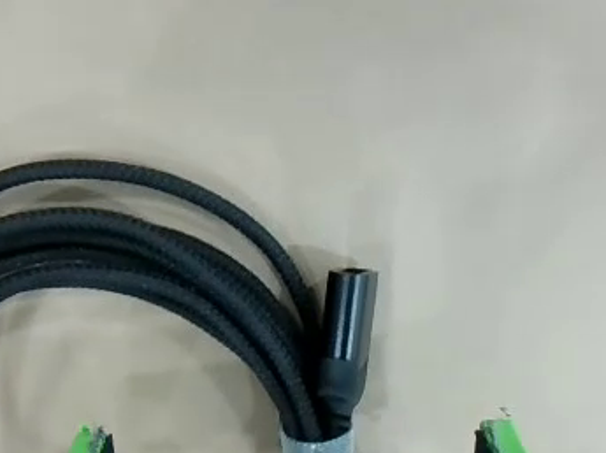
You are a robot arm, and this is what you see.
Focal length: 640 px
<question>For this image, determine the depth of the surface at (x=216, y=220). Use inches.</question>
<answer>About 6.0 inches.</answer>
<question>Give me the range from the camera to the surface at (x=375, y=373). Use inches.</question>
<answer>About 6.8 inches.</answer>
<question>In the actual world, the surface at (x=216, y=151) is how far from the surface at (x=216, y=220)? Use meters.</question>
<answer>About 0.017 meters.</answer>
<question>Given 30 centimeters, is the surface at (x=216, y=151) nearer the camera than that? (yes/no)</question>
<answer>Yes.</answer>
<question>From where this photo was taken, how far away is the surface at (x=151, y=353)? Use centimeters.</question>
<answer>About 15.5 centimeters.</answer>
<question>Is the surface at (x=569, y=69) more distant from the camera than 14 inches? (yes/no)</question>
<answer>No.</answer>
